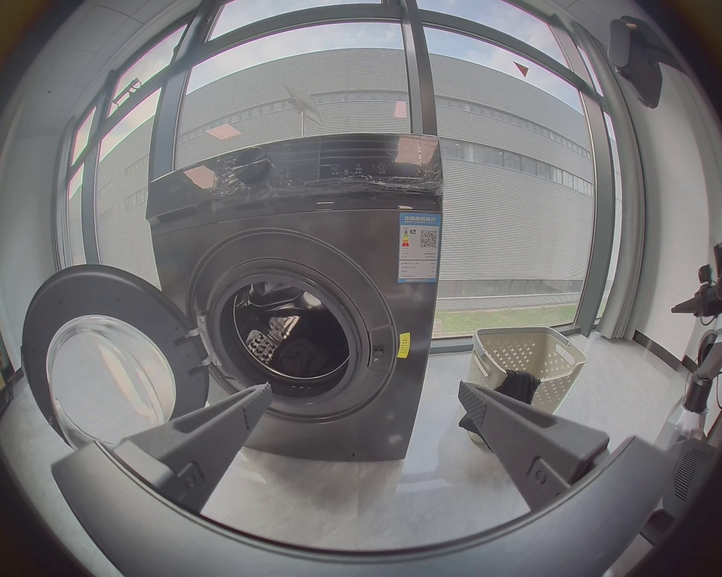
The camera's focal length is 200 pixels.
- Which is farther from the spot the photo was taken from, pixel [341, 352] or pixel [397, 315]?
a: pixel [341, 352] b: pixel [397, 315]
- a
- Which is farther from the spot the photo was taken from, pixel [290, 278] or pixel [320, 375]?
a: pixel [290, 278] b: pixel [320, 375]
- b
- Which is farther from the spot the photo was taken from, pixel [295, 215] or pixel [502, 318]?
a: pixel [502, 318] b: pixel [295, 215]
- a
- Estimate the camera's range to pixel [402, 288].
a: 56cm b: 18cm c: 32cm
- c
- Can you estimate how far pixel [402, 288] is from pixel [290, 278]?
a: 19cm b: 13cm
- a
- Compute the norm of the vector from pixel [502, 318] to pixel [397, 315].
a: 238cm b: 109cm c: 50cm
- b
